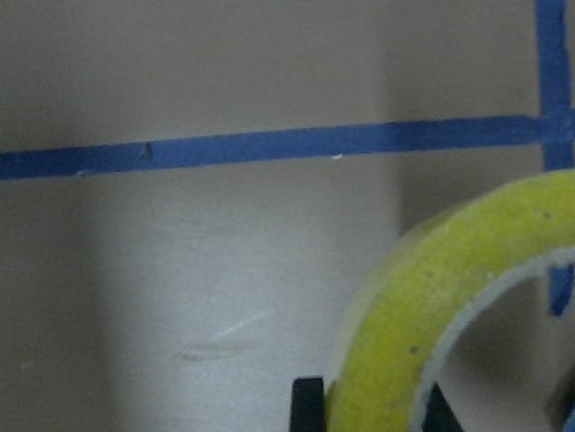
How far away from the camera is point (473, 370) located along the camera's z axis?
21.9 cm

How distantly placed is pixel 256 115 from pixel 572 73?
0.103m

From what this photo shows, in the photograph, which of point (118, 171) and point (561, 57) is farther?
point (118, 171)

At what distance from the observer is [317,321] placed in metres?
0.226

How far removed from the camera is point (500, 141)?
209 millimetres

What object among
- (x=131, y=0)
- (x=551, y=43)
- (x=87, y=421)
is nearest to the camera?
(x=551, y=43)

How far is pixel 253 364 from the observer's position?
231 millimetres

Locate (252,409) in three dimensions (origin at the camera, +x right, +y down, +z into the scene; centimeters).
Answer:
(-1.2, 6.7, 23.3)

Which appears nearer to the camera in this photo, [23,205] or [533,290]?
[533,290]

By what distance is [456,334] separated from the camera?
0.129 m

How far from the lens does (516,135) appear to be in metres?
0.208

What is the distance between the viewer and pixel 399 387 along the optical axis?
5.05 inches

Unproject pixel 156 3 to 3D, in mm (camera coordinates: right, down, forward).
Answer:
(-44, -72, 222)

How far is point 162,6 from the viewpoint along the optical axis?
0.221 metres

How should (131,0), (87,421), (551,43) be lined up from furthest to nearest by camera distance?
(87,421), (131,0), (551,43)

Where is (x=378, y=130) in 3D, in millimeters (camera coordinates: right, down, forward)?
(30, -28, 215)

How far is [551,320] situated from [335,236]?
2.97 inches

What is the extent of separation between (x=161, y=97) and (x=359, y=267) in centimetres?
8.9

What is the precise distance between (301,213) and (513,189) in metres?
0.102

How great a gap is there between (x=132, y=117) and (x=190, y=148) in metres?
0.023

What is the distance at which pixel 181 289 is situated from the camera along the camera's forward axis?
0.233 metres

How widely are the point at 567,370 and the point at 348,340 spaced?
11.6cm
